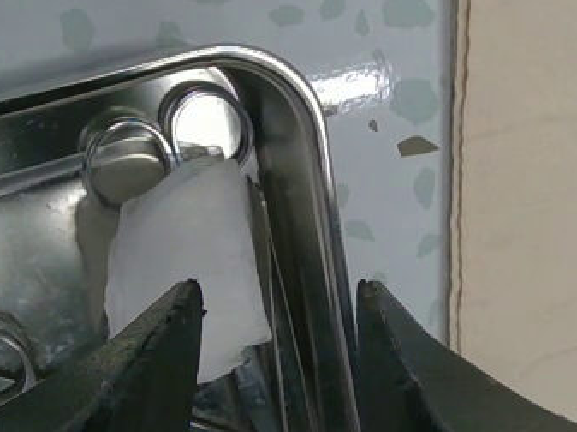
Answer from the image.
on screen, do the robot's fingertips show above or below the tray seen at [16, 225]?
below
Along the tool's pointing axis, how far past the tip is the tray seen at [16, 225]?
4.0 centimeters
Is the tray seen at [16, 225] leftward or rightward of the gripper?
left
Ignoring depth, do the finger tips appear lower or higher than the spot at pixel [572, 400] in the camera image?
higher
